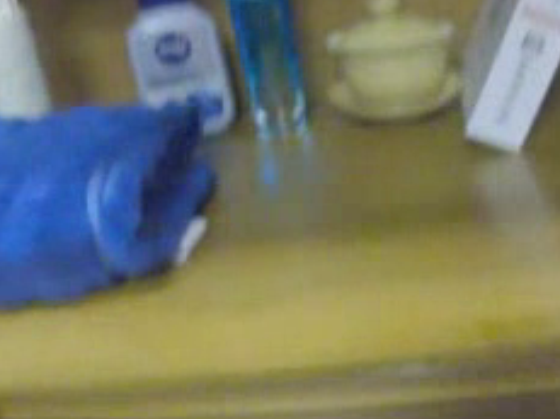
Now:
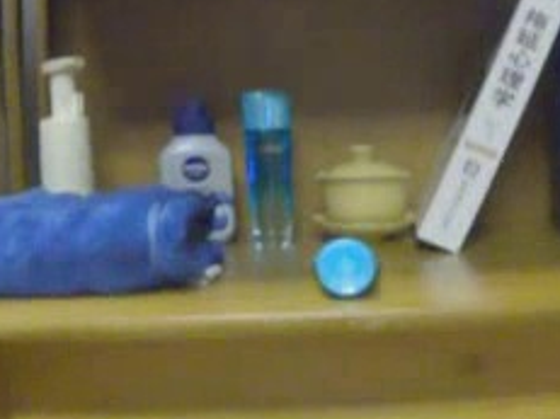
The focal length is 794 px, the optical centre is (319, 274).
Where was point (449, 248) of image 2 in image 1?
[509, 148]
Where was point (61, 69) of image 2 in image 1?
out of view
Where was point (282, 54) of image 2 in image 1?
out of view
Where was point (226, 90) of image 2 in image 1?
out of view
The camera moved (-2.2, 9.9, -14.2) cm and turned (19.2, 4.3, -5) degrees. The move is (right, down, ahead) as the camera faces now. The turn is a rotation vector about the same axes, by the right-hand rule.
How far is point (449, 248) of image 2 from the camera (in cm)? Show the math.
Same point in image 1: (509, 148)
Lens distortion: too large to triangulate
Depth by eye ~ 57.7 cm
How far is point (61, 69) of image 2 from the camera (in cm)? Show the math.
Same point in image 1: out of view, so can't triangulate
Depth by eye ~ 61.0 cm
